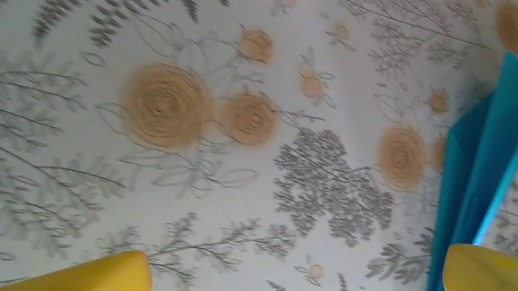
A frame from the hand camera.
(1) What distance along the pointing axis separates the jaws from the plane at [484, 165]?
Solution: About 0.131 metres
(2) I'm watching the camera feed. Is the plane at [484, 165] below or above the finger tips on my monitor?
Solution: Above
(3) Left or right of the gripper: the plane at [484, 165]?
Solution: Right
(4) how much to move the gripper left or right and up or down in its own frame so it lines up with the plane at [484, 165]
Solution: Right 0.127 metres, down 0.046 metres
